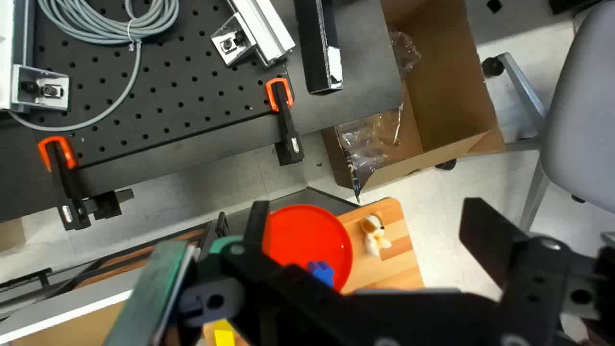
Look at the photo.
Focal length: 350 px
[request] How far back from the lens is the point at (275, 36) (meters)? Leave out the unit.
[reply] 0.482
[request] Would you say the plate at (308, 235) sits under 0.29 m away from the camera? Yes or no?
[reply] no
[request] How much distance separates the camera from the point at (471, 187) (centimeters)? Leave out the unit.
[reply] 130.3
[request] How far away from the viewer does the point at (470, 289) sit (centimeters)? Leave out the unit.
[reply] 132.6
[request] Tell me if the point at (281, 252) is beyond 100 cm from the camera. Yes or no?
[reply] no
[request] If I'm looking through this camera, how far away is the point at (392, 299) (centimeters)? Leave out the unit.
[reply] 9.4
